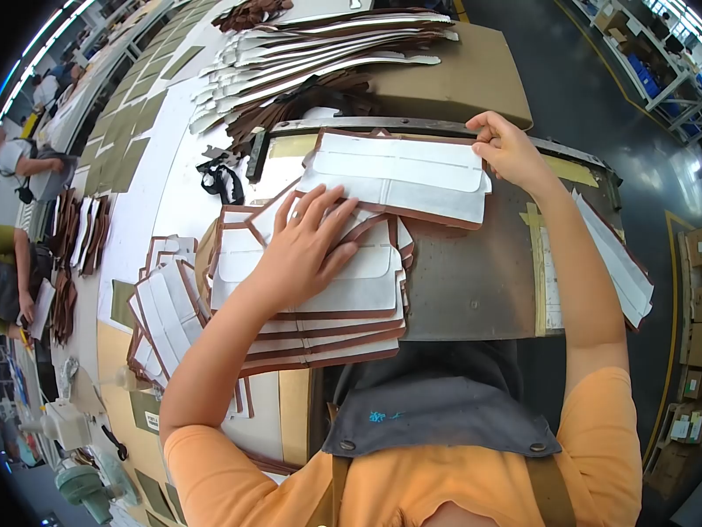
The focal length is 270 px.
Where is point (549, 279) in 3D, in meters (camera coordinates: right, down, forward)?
(0.269, 0.019, 0.295)

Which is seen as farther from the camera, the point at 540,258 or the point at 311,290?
the point at 540,258

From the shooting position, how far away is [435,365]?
453 mm

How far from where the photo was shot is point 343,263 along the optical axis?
287 millimetres

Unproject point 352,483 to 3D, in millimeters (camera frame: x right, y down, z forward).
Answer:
(-3, 178, 166)

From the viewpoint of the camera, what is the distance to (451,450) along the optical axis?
0.613ft

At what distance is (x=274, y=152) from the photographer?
367 mm

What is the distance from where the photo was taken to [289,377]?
1.417ft

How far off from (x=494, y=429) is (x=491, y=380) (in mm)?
277

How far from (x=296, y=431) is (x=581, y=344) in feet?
1.538

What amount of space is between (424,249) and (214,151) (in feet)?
1.760

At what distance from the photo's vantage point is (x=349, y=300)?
0.304 m

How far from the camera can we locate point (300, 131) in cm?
37.3

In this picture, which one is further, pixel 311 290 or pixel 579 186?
pixel 579 186

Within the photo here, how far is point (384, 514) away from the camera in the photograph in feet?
0.452

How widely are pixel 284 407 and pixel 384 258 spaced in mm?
326

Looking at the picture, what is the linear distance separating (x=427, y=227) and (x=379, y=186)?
0.078 m

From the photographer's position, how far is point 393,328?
300 mm

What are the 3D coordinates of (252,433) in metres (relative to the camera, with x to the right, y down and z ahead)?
(-0.195, 0.317, 0.413)

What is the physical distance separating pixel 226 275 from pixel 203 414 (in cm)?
17.1
